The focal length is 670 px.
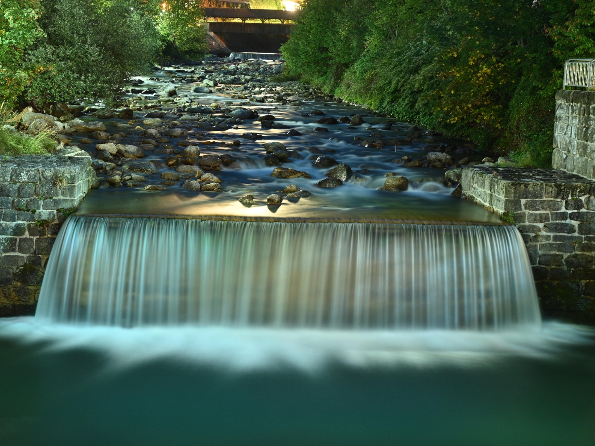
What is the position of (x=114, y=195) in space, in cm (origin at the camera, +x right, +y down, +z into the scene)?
(-346, -52, 1254)

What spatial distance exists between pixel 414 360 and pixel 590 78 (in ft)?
18.7

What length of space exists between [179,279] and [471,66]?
1155cm

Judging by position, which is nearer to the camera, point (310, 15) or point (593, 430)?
point (593, 430)

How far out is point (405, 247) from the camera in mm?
10439

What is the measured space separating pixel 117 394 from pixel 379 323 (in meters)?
4.06

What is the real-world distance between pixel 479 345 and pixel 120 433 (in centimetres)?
531

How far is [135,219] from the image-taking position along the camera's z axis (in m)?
10.5

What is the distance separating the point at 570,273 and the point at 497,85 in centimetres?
931

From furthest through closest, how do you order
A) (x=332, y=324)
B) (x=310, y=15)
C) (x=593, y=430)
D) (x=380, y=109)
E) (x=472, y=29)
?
1. (x=310, y=15)
2. (x=380, y=109)
3. (x=472, y=29)
4. (x=332, y=324)
5. (x=593, y=430)

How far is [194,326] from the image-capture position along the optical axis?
10243 mm

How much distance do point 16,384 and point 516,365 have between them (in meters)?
6.70

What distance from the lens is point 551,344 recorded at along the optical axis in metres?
10.1

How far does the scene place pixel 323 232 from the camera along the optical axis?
1052cm

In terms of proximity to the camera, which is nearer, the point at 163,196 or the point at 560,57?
the point at 163,196

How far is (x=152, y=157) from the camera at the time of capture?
1731 cm

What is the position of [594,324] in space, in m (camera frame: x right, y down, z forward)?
(4.86, 1.66, 10.94)

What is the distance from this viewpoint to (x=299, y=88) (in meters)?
42.3

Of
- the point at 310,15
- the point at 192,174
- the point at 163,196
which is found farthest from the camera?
the point at 310,15

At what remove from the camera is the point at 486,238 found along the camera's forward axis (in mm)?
10608

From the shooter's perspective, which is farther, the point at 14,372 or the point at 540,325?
the point at 540,325

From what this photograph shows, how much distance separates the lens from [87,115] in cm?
2441

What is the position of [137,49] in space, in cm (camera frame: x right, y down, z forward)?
(-619, -673, 2577)
